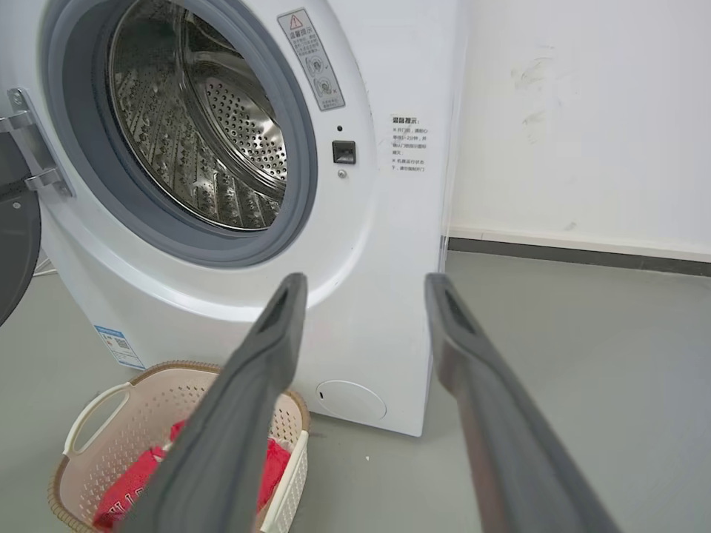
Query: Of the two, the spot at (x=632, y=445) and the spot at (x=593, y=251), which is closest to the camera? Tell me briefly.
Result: Should be the spot at (x=632, y=445).
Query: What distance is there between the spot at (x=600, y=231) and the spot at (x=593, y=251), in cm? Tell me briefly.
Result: About 5.7 centimetres, straight-line.
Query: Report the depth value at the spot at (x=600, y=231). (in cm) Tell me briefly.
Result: Around 88.8 centimetres.
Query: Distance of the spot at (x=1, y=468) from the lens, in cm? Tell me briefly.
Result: Roughly 59.9 centimetres from the viewpoint.
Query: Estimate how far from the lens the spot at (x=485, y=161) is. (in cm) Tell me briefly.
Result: Estimated at 88.2 centimetres.
